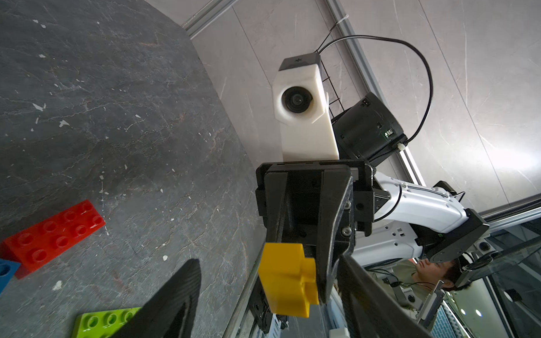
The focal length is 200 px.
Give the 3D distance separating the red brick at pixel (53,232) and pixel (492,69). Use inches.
Approx. 38.2 inches.

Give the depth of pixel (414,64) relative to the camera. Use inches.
Approx. 23.5 inches.

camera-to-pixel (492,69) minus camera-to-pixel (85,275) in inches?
Approx. 13.9 inches.

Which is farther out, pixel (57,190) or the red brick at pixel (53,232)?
Pixel (57,190).

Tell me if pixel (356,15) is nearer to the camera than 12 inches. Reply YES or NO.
NO.

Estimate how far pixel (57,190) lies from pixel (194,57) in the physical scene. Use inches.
Approx. 23.2 inches.

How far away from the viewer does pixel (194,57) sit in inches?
Approx. 25.7 inches.

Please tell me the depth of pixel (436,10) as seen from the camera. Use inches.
Approx. 22.0 inches.

